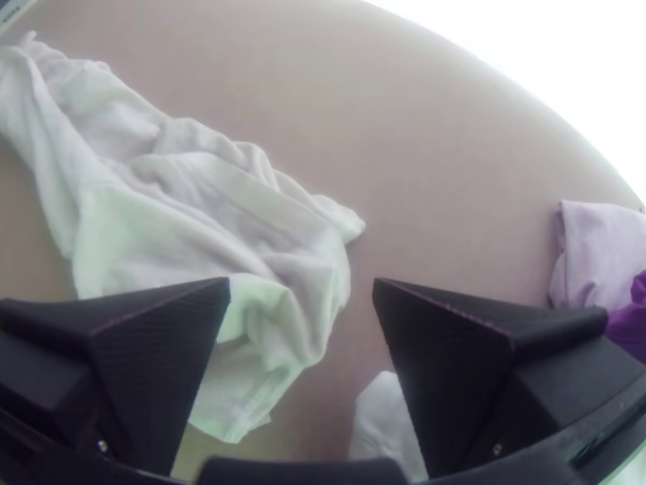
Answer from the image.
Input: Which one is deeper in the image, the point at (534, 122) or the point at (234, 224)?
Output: The point at (534, 122) sits farther back.
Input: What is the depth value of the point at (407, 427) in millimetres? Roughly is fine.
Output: It's about 122 mm away.
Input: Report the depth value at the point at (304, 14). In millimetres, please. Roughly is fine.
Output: 270 mm, roughly.
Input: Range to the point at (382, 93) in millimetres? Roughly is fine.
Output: Roughly 247 mm.
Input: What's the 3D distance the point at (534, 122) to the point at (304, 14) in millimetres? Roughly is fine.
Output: About 281 mm apart.
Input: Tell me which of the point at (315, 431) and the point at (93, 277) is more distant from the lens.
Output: The point at (315, 431), by depth.
